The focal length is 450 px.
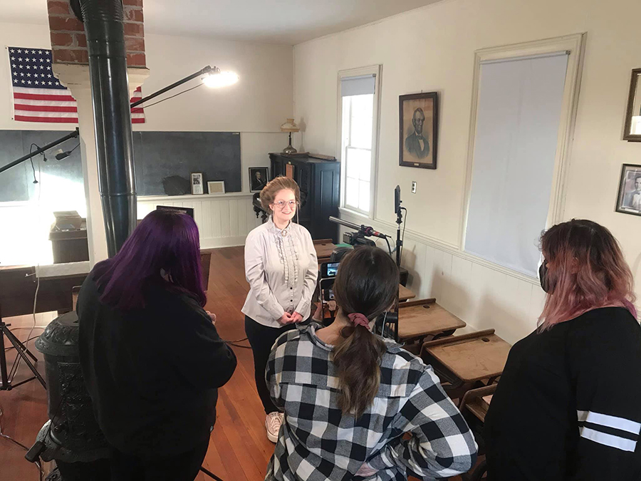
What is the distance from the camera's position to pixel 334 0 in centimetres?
379

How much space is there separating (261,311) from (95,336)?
42.3 inches

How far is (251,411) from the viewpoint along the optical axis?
289cm

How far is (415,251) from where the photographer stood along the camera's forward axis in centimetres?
416

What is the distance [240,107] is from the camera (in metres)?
6.38

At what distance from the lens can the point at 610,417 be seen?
3.58 ft

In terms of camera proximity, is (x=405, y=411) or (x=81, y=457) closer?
(x=405, y=411)

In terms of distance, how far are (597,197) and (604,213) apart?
0.33ft

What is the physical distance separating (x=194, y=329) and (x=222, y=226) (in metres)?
5.42

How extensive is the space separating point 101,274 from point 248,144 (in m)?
5.39

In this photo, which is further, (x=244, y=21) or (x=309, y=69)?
(x=309, y=69)

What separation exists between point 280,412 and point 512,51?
2768mm

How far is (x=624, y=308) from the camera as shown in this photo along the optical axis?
1201mm

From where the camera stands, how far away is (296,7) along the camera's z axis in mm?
4113

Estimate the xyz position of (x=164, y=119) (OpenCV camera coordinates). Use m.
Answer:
(-2.06, -1.60, 6.02)

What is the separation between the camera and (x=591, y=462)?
1119 millimetres

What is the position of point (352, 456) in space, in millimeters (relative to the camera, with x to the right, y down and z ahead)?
(74, 507, 1067)

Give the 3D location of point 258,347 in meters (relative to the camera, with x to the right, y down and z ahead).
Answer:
(-0.33, 0.57, 2.42)

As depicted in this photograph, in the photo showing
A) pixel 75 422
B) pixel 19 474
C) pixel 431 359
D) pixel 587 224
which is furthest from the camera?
pixel 431 359

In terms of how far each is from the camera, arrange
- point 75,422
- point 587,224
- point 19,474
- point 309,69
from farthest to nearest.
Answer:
point 309,69, point 19,474, point 75,422, point 587,224

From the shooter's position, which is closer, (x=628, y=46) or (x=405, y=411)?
(x=405, y=411)

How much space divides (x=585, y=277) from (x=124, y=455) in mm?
1483

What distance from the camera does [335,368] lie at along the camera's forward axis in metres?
1.06
